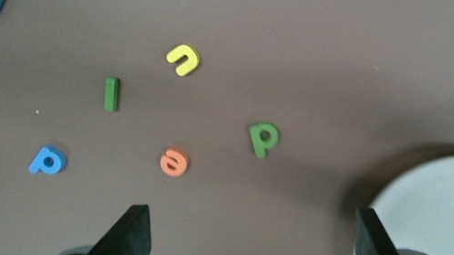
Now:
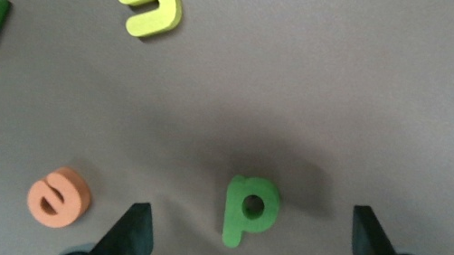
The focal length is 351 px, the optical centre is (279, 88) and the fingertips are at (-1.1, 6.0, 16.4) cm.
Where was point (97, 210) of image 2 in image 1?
[193, 161]
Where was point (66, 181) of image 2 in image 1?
[175, 152]
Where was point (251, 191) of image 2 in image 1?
[262, 128]
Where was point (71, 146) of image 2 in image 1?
[170, 135]
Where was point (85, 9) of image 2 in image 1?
[153, 70]
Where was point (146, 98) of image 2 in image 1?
[197, 102]
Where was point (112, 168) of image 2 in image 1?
[193, 140]
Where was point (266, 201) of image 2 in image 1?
[270, 131]
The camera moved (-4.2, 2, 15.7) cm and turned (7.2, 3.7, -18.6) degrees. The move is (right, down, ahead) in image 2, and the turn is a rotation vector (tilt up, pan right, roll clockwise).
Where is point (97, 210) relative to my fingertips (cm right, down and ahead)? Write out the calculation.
In image 1: (193, 161)
Lens distortion: small
Without the rotation = (193, 161) rotated by (-7.2, -3.7, 18.6) degrees = (139, 173)
Parallax in x = 139 - 97 = 42 px
Pixels from centre = 139 - 279 = -140 px
Depth = (focal length × move right - pixels from centre × move ahead) / parallax = (351 × (-4.2) - (-140) × 15.7) / 42 = (-1474.2 - (-2198)) / 42 = 723.8 / 42 = 17.2 cm
Right of the camera = (x - centre x) × depth / focal length = (97 - 279) × 17.2 / 351 = -8.9 cm
Down from the camera = (y - centre y) × depth / focal length = (210 - 88) × 17.2 / 351 = 6.0 cm
From the fingertips = (right, down, depth) - fingertips = (-8.9, 6.0, 17.2) - (-1.1, 6.0, 16.4) = (-7.8, 0.0, 0.8) cm
Between the fingers? no
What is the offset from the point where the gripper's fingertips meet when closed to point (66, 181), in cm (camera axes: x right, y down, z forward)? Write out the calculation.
In image 1: (175, 152)
Lens distortion: small
Without the rotation = (175, 152) rotated by (-7.2, -3.7, 18.6) degrees = (124, 157)
Parallax in x = 124 - 66 = 58 px
Pixels from centre = 124 - 279 = -155 px
Depth = (focal length × move right - pixels from centre × move ahead) / parallax = (351 × (-4.2) - (-155) × 15.7) / 58 = (-1474.2 - (-2433.5)) / 58 = 959.3 / 58 = 16.5 cm
Right of the camera ≈ -10.1 cm
Down from the camera ≈ 4.5 cm
From the fingertips = (right, down, depth) - fingertips = (-10.1, 4.5, 16.5) - (-1.1, 6.0, 16.4) = (-9.0, -1.5, 0.1) cm
Between the fingers? no
